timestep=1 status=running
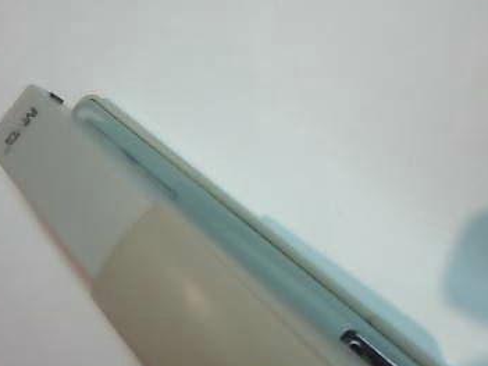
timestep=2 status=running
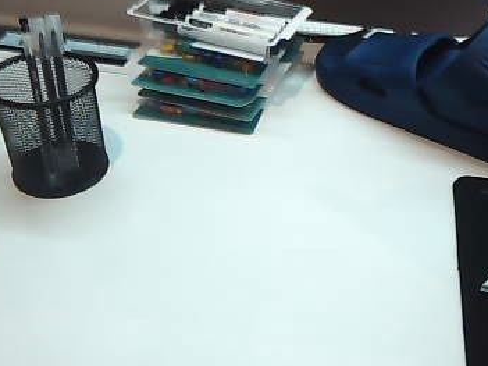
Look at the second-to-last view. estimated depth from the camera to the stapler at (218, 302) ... 11.6 cm
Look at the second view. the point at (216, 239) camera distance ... 52.9 cm
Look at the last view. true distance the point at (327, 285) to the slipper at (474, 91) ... 24.2 cm
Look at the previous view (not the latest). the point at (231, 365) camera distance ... 11.0 cm
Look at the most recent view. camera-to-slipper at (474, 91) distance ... 57.6 cm
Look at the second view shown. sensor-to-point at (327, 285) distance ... 48.7 cm
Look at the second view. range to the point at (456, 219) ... 54.0 cm
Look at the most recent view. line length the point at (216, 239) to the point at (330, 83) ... 26.0 cm
